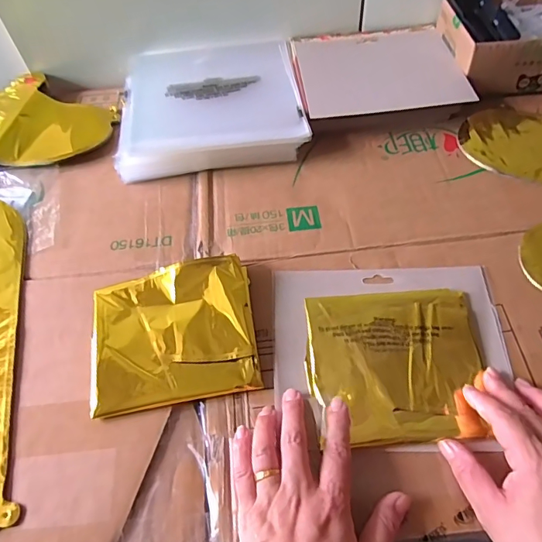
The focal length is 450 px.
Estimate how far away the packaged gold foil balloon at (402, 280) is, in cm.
39.0
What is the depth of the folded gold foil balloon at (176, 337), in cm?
39.4
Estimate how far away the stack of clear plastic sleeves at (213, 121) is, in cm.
57.1
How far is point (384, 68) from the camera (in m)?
0.561
